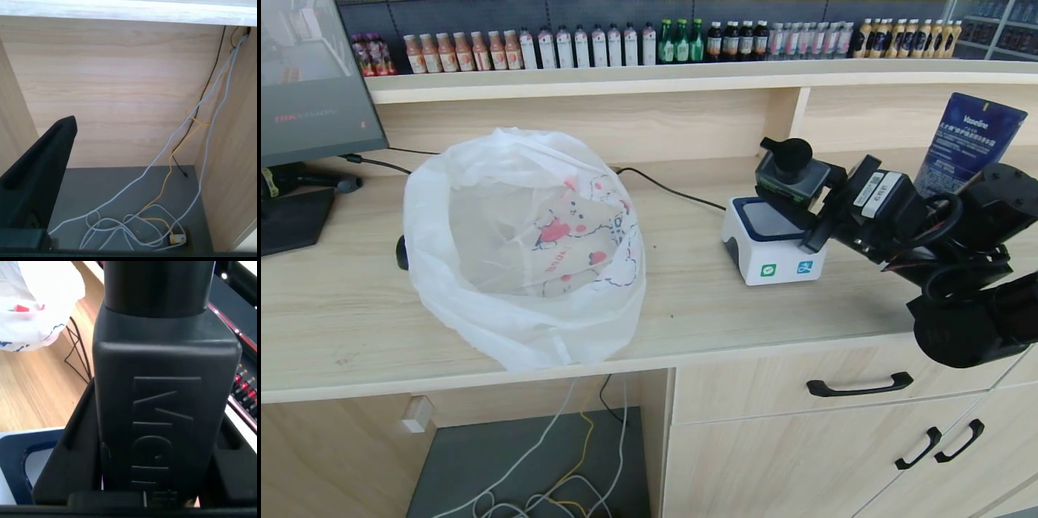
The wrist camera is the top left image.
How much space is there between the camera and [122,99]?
87.5 centimetres

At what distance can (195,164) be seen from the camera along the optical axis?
112.7 cm

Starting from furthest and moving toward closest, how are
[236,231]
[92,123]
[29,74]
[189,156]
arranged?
[189,156] → [92,123] → [29,74] → [236,231]

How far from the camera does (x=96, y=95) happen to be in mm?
865

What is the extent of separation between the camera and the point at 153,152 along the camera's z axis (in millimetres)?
1077

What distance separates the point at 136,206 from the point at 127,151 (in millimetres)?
239

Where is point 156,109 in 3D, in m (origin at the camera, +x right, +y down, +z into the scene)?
(0.106, -0.068, 0.906)

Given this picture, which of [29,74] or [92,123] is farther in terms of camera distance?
[92,123]

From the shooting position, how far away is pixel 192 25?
69.9 centimetres

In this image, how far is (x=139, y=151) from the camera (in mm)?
1072

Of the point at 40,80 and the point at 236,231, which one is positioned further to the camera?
the point at 40,80

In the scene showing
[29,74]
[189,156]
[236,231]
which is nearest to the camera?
[236,231]

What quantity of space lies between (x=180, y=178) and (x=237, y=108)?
0.487 m

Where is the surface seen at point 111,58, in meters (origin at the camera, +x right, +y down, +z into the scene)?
(-0.052, -0.217, 0.764)

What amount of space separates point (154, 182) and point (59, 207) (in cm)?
42.4

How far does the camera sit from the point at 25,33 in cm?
71.6

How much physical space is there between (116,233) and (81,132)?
0.432m

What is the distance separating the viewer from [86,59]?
0.769 meters

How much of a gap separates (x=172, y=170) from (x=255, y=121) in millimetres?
553

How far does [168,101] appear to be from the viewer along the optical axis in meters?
0.878

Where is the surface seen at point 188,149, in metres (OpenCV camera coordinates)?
(0.271, 0.099, 1.062)

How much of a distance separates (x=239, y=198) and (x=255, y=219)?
0.094 metres

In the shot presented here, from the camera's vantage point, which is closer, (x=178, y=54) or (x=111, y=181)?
(x=178, y=54)
